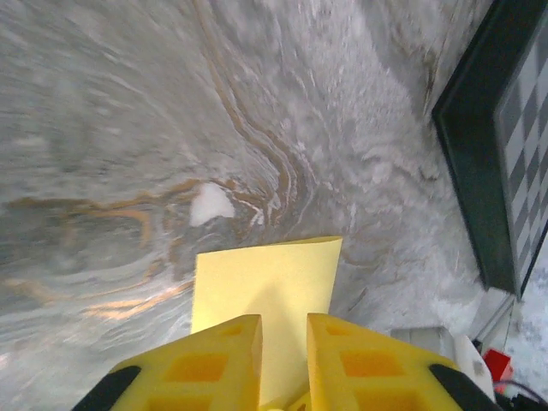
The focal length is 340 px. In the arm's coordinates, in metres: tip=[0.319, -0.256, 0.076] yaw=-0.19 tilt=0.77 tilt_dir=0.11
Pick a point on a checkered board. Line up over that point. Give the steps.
Checkered board: at (522, 128)
Where the gripper would land: (179, 265)
Error right in the image ≈ 0.307 m
Error up in the image ≈ 0.053 m
Image right, in the arm's axes = (cos(yaw), sin(yaw)) = (cos(-0.19), sin(-0.19)) = (0.982, -0.189)
Image up, in the arm's axes = (-sin(yaw), cos(yaw)) = (0.189, 0.982)
Move = error right × image right + error up × image up = 0.307 × (0.982, -0.189) + 0.053 × (0.189, 0.982) = (0.311, -0.006) m
Target = tip + move = (0.319, -0.256) + (0.311, -0.006) = (0.630, -0.262) m
Distance to move = √(0.311² + (-0.006)²) = 0.311 m
Already lined up (within 0.02 m)? 0.311 ≥ 0.02, so no
